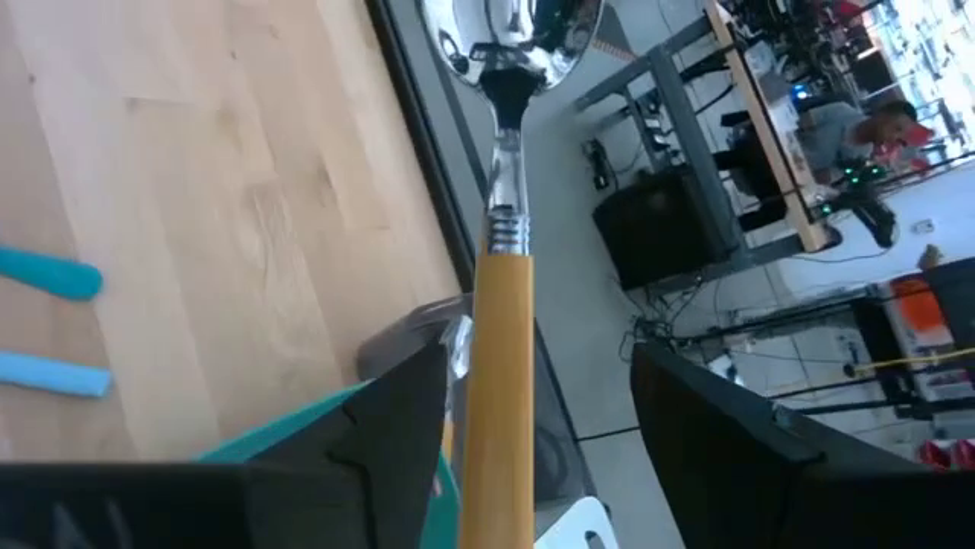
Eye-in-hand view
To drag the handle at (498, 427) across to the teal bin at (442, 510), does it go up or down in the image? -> Down
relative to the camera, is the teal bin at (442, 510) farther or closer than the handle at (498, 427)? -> Farther
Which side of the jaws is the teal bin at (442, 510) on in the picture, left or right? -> Left
